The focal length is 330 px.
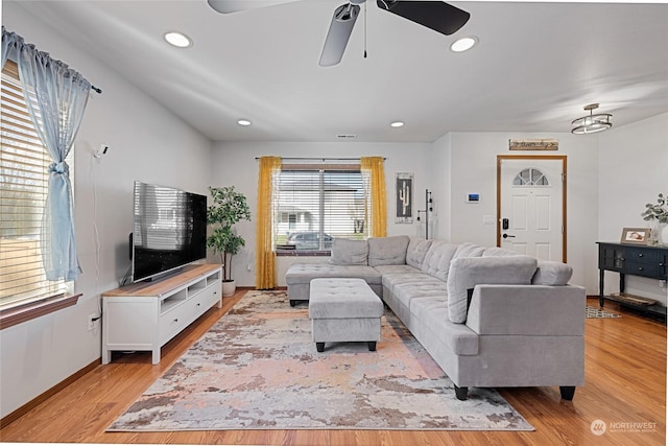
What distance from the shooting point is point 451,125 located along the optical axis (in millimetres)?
4699

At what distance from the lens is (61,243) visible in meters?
2.21

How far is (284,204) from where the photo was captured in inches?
225

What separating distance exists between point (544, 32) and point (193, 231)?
400cm

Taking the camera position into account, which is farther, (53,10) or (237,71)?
(237,71)

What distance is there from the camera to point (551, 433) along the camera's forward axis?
188 cm

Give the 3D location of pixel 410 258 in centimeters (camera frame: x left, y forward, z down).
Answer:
(-116, 503, 53)

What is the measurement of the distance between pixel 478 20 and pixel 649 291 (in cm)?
434

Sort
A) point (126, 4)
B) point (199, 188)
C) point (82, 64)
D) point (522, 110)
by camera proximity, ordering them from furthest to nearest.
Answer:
point (199, 188), point (522, 110), point (82, 64), point (126, 4)

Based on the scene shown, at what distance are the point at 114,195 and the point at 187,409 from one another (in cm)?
198

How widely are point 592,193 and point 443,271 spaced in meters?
3.00

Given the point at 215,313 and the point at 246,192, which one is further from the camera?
the point at 246,192

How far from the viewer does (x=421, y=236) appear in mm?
5738

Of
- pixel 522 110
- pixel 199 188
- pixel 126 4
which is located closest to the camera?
pixel 126 4

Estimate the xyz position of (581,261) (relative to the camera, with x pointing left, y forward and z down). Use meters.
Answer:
(-3.74, 5.04, 0.58)

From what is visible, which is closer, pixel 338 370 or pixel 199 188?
pixel 338 370

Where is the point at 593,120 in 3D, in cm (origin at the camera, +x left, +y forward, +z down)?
(-293, 377, -116)

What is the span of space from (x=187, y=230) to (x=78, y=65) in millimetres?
1940

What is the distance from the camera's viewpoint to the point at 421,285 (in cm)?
360

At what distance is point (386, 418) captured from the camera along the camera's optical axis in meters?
2.00

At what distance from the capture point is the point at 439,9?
5.26 feet

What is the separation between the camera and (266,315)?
4086 mm

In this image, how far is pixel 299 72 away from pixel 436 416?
2.86 metres
